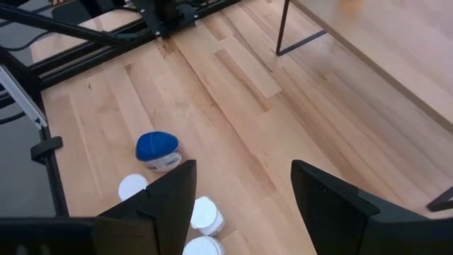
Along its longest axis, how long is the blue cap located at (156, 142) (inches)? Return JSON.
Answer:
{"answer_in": 2.5}
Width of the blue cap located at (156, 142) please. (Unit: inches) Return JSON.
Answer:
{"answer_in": 1.6}
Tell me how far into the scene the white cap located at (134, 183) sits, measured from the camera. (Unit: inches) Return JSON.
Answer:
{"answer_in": 13.8}
